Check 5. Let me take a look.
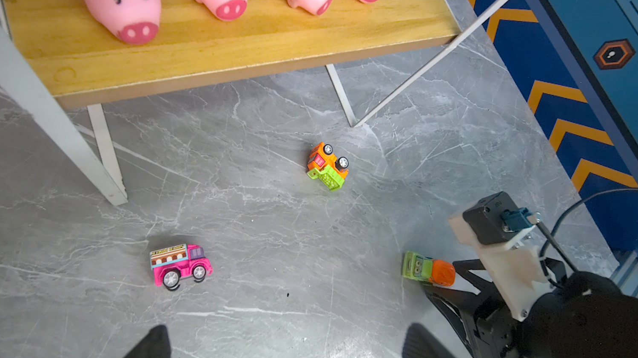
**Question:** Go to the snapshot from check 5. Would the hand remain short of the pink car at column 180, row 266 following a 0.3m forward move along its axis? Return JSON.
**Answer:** {"estimate": false}

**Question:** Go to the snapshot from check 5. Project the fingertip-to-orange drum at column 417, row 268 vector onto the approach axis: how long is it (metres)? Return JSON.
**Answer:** {"estimate_m": 0.195}

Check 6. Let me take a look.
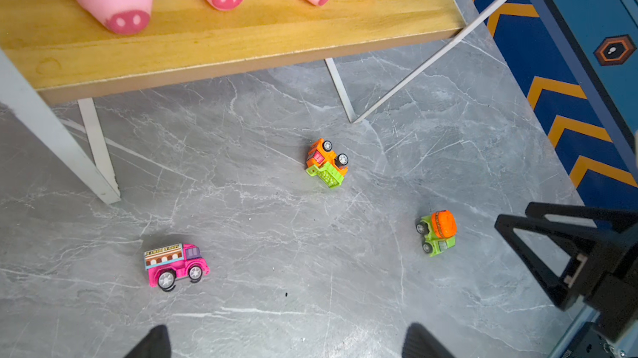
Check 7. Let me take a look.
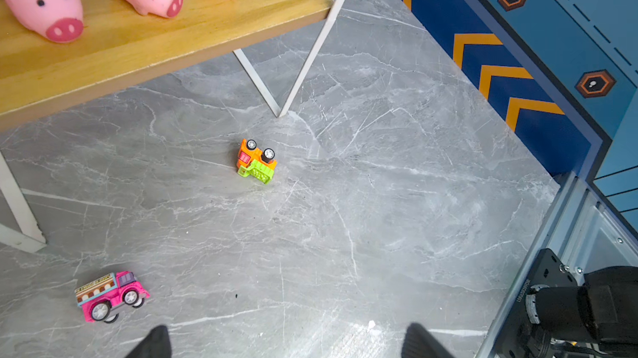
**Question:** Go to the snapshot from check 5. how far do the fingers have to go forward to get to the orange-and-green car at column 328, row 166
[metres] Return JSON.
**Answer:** {"estimate_m": 0.228}

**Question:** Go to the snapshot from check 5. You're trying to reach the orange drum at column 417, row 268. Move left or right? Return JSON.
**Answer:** {"estimate": "right"}

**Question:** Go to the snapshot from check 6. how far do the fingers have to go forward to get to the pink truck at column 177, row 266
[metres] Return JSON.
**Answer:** {"estimate_m": 0.120}

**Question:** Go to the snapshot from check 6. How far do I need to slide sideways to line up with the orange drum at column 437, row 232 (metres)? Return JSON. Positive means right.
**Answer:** {"right_m": 0.181}

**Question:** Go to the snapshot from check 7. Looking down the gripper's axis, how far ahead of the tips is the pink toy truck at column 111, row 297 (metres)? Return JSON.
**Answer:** {"estimate_m": 0.112}

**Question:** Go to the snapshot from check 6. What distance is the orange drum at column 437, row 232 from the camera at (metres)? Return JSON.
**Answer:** {"estimate_m": 0.342}

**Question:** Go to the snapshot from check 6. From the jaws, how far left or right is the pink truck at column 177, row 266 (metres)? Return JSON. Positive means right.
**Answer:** {"right_m": -0.091}

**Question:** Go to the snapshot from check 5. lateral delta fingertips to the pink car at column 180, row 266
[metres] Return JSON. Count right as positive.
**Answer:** {"right_m": -0.090}

